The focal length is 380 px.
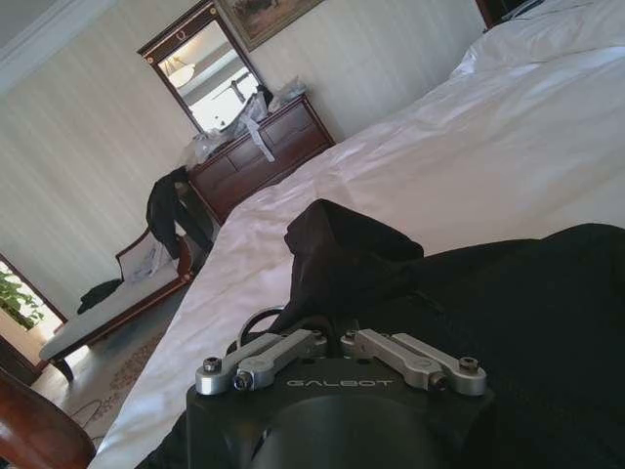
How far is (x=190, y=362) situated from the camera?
0.593 metres

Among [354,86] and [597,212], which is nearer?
[597,212]

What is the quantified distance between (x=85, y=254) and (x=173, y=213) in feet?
5.149

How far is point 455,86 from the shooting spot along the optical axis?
1.300m

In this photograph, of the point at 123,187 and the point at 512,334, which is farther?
the point at 123,187

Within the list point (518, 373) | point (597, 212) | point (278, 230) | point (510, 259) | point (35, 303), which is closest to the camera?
point (518, 373)

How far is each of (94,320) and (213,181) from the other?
1534 millimetres

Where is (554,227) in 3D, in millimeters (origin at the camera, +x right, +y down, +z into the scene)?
(246, -10, 380)

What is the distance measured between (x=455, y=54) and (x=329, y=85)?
109.1 cm

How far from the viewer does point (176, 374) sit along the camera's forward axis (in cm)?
58.6

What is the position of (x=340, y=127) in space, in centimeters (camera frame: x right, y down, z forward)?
(28.9, -97.7, 339.7)

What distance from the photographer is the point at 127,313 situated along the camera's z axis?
3134 mm

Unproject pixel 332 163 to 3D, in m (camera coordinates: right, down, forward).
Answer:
(0.084, -0.252, 1.310)

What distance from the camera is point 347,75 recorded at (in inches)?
128.57

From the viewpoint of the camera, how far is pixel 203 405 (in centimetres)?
11.7

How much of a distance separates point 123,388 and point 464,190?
8.589 feet

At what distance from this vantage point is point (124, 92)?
10.729ft

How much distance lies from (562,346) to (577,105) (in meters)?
0.491

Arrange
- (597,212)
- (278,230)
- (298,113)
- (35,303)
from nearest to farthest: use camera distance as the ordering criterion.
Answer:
(597,212) < (278,230) < (298,113) < (35,303)

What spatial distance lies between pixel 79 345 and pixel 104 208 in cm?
124.5

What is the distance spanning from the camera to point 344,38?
3172 mm

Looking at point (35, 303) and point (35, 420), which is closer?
point (35, 420)

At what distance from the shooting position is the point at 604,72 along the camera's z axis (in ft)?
1.943
